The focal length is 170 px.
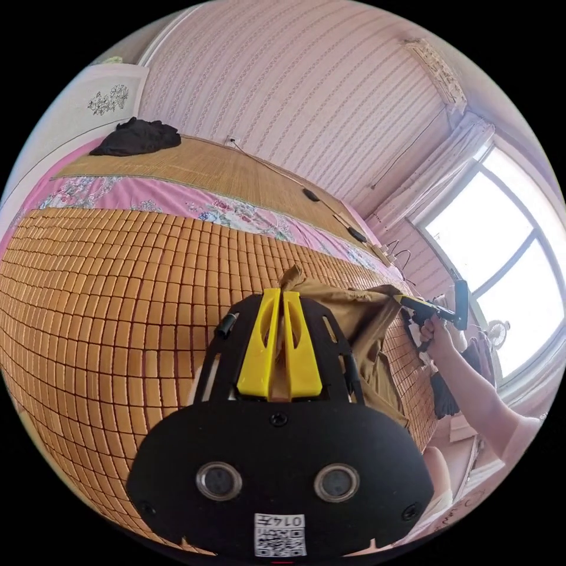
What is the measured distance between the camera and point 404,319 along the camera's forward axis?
732 mm

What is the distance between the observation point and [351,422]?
43mm

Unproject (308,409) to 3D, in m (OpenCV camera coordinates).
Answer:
(0.007, 0.042, 0.048)

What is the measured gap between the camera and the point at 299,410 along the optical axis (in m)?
0.048

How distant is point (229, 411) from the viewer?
0.151 feet

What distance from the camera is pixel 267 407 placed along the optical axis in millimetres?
49

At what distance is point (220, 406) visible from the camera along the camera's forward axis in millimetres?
47

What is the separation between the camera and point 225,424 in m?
0.042

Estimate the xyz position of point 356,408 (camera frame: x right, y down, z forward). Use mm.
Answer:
(25, 44, 47)

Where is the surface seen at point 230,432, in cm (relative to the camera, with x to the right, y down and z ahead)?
(-1.8, 4.7, 3.9)

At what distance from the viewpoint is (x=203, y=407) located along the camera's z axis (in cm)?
4.6

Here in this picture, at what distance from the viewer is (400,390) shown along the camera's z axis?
433 mm
